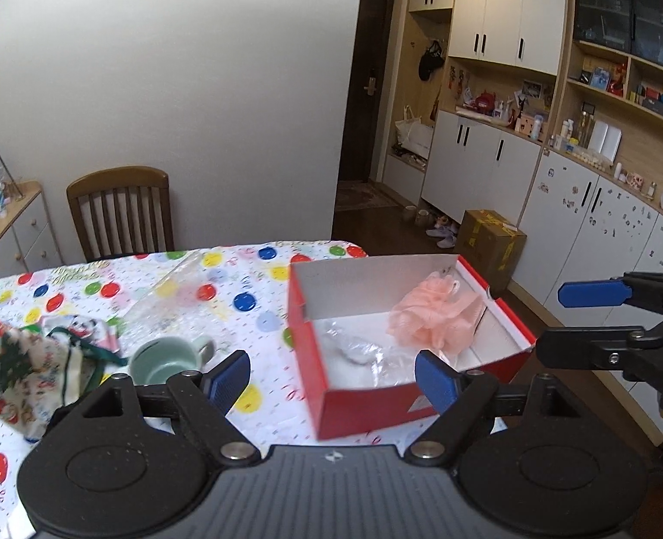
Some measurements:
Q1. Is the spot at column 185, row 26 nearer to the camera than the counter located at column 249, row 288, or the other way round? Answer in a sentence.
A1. Checking the counter located at column 249, row 288 against the spot at column 185, row 26, the one with less depth is the counter located at column 249, row 288.

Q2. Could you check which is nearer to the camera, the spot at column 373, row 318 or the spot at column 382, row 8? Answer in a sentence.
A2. Between the spot at column 373, row 318 and the spot at column 382, row 8, the one closer to the camera is the spot at column 373, row 318.

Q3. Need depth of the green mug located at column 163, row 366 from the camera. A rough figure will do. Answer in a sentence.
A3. The green mug located at column 163, row 366 appears at a camera distance of 347 mm.

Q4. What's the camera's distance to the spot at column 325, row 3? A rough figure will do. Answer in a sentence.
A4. The image puts the spot at column 325, row 3 at a depth of 937 mm.

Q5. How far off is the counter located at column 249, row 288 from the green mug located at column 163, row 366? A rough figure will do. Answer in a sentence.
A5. Going straight from the green mug located at column 163, row 366 to the counter located at column 249, row 288 covers 226 mm.

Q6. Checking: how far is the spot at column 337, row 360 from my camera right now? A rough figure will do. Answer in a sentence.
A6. The range from the camera to the spot at column 337, row 360 is 434 mm.

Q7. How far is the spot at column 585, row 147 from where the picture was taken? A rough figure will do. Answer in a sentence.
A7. The camera is separated from the spot at column 585, row 147 by 1427 mm.

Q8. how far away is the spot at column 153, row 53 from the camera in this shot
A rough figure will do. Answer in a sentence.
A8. The spot at column 153, row 53 has a depth from the camera of 816 mm.

